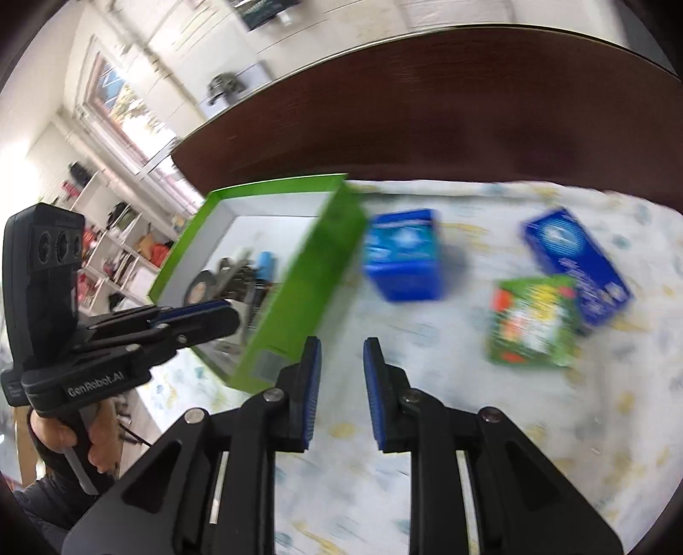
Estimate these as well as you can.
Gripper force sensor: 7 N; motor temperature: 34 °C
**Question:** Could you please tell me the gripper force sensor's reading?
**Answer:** The gripper force sensor reads 7 N.

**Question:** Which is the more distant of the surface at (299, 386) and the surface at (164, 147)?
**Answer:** The surface at (164, 147)

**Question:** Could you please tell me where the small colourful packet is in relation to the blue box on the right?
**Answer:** The packet is next to the blue box, on its near side.

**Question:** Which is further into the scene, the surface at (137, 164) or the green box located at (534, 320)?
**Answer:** The surface at (137, 164)

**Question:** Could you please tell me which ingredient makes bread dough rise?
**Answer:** Usually yeast

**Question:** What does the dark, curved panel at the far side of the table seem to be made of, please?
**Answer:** Dark polished wood

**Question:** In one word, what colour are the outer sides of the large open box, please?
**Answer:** Green

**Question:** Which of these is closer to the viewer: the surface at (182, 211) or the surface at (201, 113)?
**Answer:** The surface at (201, 113)

